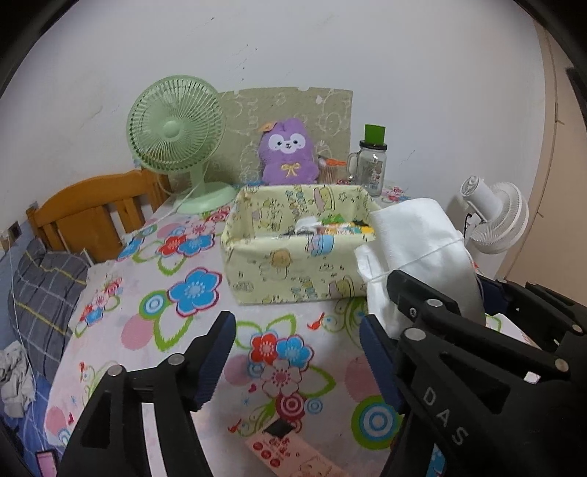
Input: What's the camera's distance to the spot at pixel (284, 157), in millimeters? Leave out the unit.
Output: 505
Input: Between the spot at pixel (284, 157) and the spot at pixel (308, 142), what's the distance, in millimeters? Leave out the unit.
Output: 84
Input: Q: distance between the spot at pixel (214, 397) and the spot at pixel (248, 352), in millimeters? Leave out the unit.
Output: 65
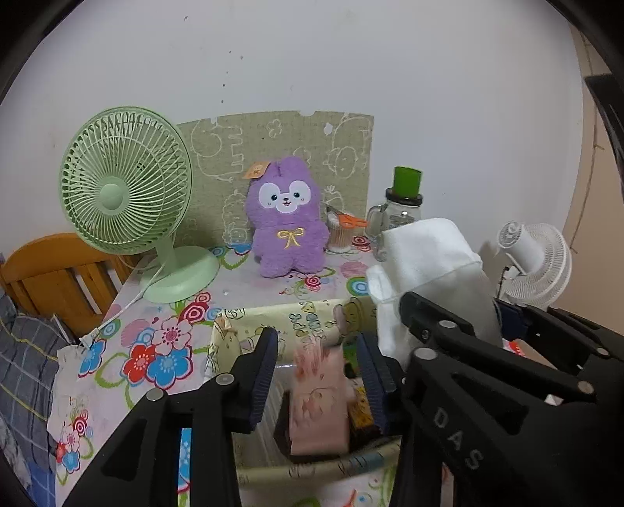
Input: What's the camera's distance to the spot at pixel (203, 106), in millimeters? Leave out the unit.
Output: 345
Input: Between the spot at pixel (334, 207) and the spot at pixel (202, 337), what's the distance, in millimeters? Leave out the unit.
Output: 381
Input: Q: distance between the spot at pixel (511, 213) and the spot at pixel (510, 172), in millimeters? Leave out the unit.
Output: 153
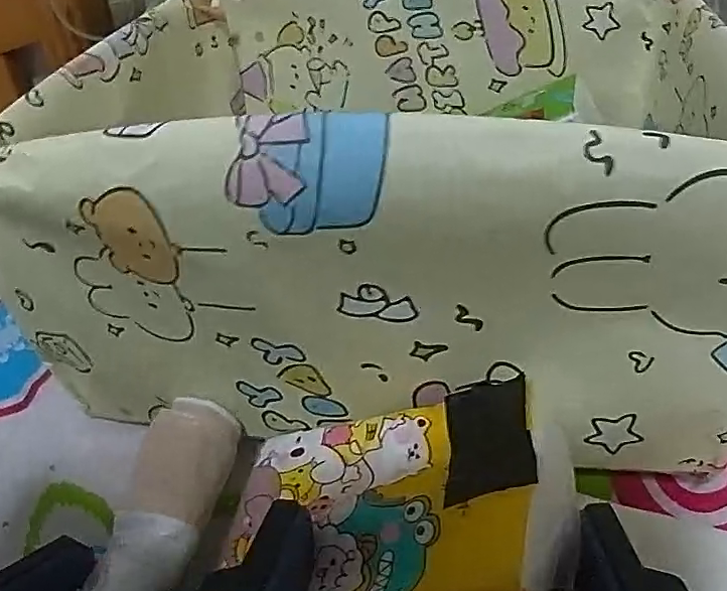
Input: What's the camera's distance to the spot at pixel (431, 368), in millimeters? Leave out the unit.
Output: 132
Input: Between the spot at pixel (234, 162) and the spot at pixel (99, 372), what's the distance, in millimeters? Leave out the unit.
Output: 86
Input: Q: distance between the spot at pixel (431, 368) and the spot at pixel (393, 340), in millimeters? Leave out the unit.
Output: 11
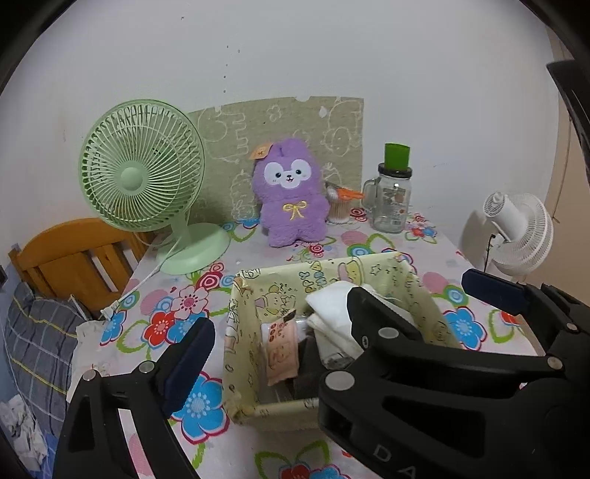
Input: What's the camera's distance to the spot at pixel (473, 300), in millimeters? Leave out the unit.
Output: 287
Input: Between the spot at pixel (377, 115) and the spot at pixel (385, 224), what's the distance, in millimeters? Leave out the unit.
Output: 267
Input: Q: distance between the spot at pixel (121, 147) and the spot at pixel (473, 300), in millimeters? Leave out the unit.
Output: 591
